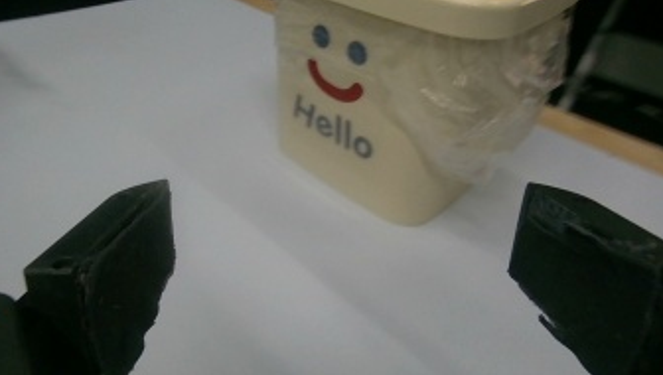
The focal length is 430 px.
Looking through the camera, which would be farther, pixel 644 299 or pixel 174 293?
pixel 174 293

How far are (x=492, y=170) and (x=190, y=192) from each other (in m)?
0.197

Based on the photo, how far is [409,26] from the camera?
21.4 cm

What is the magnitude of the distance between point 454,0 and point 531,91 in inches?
3.13

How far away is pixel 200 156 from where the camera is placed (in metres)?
0.326

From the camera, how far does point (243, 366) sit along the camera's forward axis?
8.07 inches

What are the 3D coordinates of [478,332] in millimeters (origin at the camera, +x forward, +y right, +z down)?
(237, 78, 78)

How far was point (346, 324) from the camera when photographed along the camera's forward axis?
230mm

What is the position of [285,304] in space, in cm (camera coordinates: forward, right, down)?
(23.5, -2.6, 6.4)

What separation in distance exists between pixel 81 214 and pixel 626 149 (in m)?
0.494

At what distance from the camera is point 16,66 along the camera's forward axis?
1.324ft

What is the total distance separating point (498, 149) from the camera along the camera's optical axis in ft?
0.826

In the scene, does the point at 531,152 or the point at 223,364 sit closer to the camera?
the point at 223,364

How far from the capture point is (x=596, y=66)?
1.556 metres

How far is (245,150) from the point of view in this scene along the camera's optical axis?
1.112 feet

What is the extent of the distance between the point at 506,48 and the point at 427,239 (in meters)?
0.128

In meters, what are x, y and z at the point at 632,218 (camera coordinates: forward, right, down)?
(0.330, 0.219, 0.022)

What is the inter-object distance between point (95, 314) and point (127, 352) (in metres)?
0.013

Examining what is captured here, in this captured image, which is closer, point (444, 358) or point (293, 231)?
point (444, 358)

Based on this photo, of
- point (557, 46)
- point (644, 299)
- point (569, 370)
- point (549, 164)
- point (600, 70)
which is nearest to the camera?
point (644, 299)

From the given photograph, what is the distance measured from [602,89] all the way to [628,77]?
0.236 m

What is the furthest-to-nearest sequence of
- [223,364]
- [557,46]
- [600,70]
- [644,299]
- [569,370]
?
1. [600,70]
2. [557,46]
3. [569,370]
4. [223,364]
5. [644,299]

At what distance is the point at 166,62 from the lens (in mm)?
446
